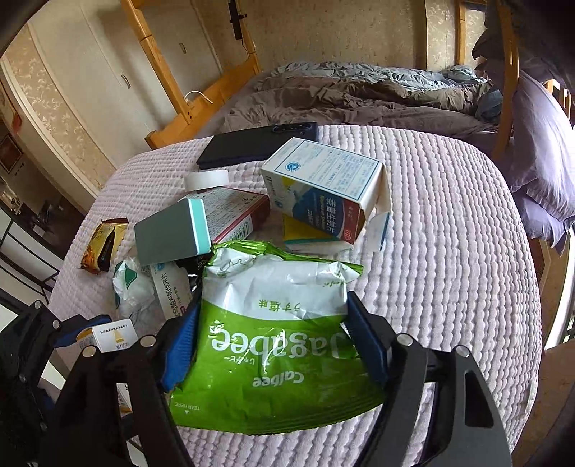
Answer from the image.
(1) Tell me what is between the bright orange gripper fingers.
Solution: The fingers are black; a green and white packet is there.
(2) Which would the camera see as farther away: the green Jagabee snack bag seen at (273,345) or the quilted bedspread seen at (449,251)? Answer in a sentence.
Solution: Between the green Jagabee snack bag seen at (273,345) and the quilted bedspread seen at (449,251), the one lying at greater depth is the quilted bedspread.
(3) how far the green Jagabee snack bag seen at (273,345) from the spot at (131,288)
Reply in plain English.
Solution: Straight-line distance, the green Jagabee snack bag seen at (273,345) to the spot at (131,288): 14.3 centimeters.
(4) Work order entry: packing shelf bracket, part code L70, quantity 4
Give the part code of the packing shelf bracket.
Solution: L70
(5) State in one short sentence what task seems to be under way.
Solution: A gripper seems to be picking up or handling a packet among other items on a cloth-covered surface.
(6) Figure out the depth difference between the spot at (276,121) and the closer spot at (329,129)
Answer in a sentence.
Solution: From the camera, the spot at (276,121) is more distant than the spot at (329,129) by 68.4 centimeters.
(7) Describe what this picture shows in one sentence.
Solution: Black gripper fingers are around a green and white packet on a pale quilted surface, with several small boxes and packages behind it.
